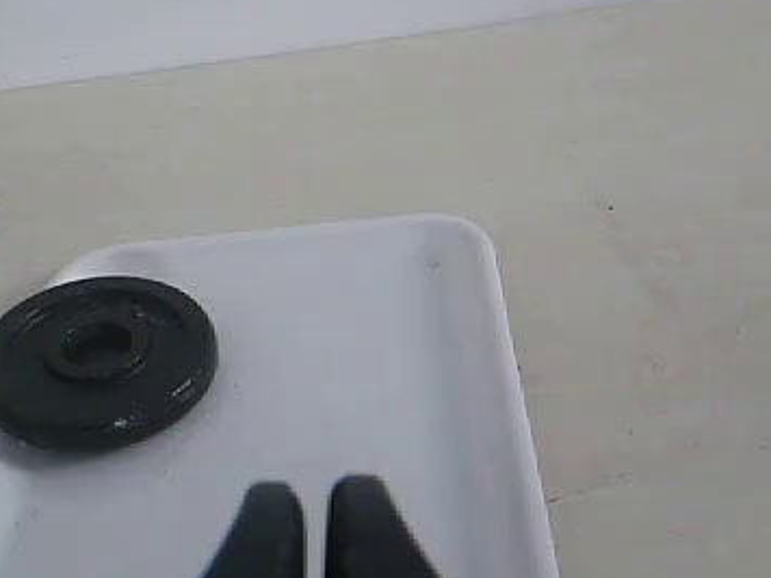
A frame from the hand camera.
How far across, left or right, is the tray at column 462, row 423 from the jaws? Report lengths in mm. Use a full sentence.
To line the gripper up with the tray at column 462, row 423, it needs to move 55mm right.
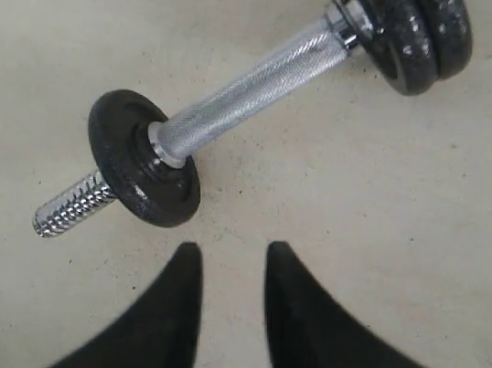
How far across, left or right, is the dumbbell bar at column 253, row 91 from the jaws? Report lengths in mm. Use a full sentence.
To line the gripper up with the dumbbell bar at column 253, row 91, it needs to move 12mm right.
